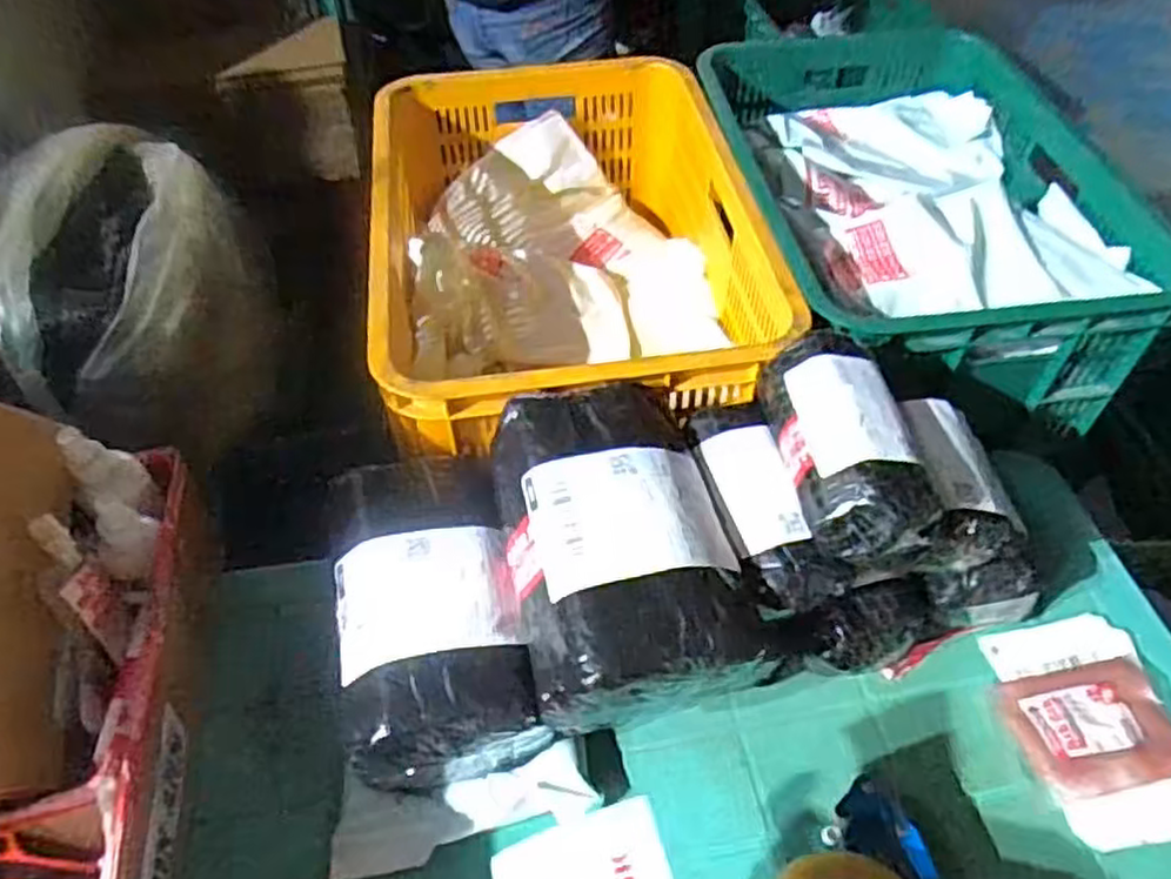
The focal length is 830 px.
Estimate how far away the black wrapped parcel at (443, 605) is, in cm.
64.4
